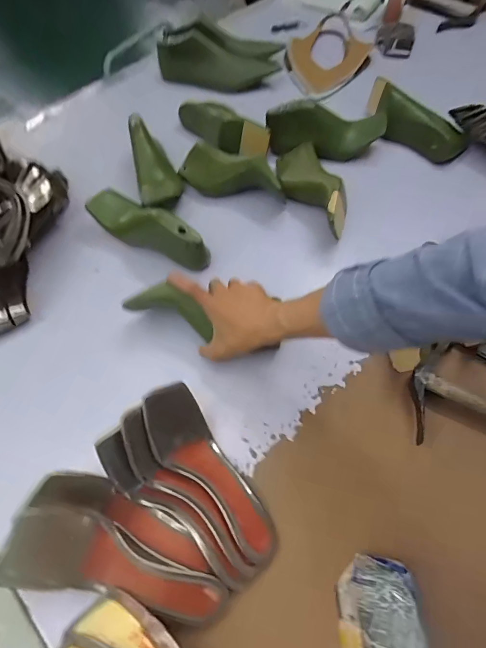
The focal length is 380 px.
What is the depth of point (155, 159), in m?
0.64
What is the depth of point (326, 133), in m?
0.67
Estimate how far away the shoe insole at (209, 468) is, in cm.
43.1
